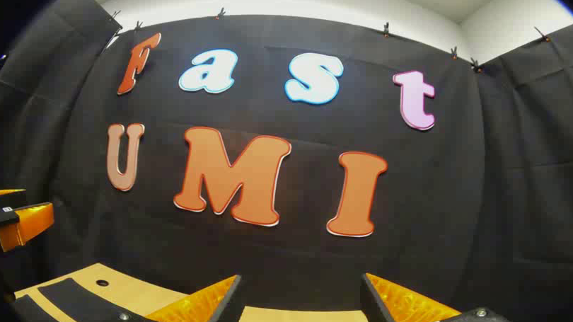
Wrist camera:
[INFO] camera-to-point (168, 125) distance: 72 centimeters
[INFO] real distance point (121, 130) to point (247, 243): 69 centimeters
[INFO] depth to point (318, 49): 79 centimeters
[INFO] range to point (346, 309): 65 centimeters
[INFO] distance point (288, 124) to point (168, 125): 42 centimeters
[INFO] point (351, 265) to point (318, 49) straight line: 90 centimeters
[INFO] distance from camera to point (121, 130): 72 centimeters
